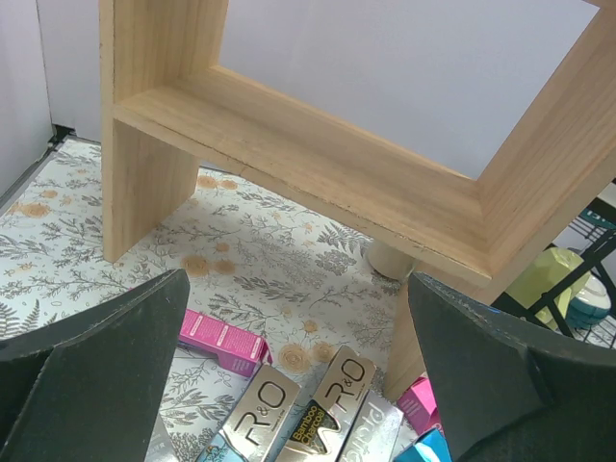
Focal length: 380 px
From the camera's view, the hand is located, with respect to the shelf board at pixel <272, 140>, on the right.
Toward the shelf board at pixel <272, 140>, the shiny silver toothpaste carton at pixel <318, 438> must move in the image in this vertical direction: up.
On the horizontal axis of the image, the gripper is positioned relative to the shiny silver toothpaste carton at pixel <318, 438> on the left.
